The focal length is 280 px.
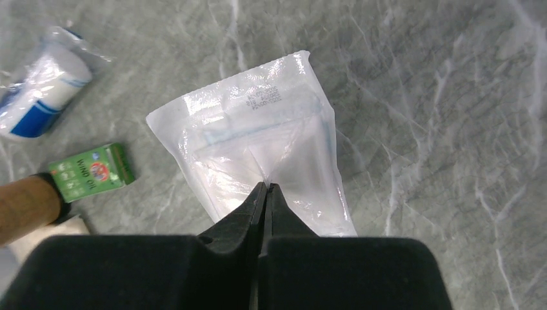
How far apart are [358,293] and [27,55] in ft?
0.99

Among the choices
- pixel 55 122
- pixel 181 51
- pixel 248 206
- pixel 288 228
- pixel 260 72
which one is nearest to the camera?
pixel 288 228

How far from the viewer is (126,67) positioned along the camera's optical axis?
0.690ft

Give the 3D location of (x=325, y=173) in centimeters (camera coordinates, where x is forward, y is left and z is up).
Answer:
(15.1, -2.5, -1.1)

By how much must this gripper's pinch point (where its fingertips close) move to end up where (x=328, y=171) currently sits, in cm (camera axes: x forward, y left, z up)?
(0.2, -3.3, 0.9)

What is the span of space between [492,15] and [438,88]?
4.9 centimetres

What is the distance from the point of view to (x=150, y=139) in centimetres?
22.2

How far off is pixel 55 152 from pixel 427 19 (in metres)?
0.30

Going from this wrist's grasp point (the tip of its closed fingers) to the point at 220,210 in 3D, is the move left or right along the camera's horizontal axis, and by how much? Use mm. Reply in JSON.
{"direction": "left", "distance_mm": 26}

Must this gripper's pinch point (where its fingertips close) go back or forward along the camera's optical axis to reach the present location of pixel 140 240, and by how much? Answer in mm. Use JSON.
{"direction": "back", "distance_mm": 116}

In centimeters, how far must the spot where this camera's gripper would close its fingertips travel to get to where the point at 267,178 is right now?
0.6

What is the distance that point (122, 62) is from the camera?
210 millimetres

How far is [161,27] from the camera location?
0.20 m

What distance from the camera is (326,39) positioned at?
182 mm

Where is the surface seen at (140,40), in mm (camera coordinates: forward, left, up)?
(203, 101, 83)

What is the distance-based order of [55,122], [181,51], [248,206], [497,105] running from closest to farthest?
1. [248,206]
2. [497,105]
3. [181,51]
4. [55,122]

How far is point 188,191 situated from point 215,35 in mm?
121

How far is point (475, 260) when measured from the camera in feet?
0.66

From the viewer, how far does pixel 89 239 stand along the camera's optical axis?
0.03m

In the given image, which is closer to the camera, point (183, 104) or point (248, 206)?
point (248, 206)

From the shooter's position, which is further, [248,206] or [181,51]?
[181,51]

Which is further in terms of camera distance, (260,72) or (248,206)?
(260,72)

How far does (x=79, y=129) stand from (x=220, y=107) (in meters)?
0.16

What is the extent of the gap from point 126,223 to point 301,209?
0.18 metres

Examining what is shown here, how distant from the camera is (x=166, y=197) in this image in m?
0.23

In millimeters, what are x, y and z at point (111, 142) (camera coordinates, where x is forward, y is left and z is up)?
(228, 137, 9)

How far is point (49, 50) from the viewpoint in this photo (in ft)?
0.63
